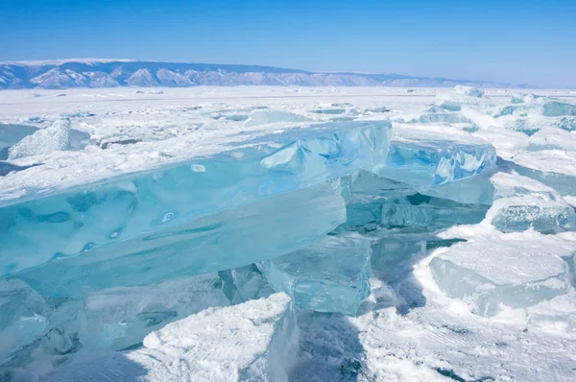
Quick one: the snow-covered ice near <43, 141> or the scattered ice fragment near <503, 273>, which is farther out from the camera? snow-covered ice
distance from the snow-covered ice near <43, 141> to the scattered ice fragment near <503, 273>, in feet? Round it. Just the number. 13
